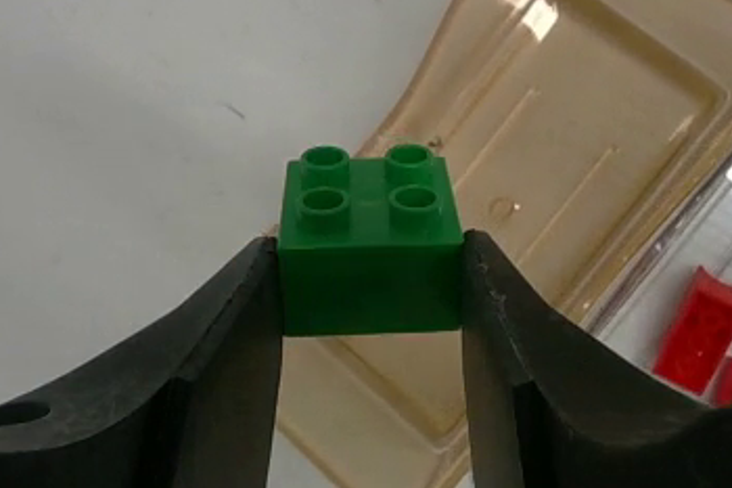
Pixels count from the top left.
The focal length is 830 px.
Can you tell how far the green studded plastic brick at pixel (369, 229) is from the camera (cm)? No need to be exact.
14

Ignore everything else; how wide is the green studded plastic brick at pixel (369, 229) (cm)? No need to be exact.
3

